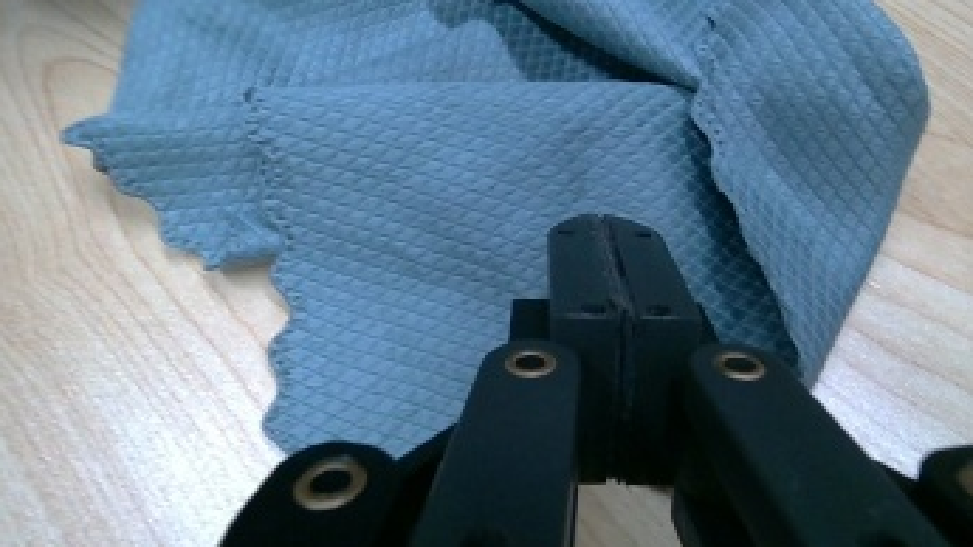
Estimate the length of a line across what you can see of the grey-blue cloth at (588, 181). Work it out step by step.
Real size ~ 13.3 cm
Edges: (117, 181), (901, 181)
Apparent size = 901 - 117 = 784 px
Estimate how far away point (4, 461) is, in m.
0.105
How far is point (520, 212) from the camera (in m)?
0.102
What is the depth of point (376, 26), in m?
0.137
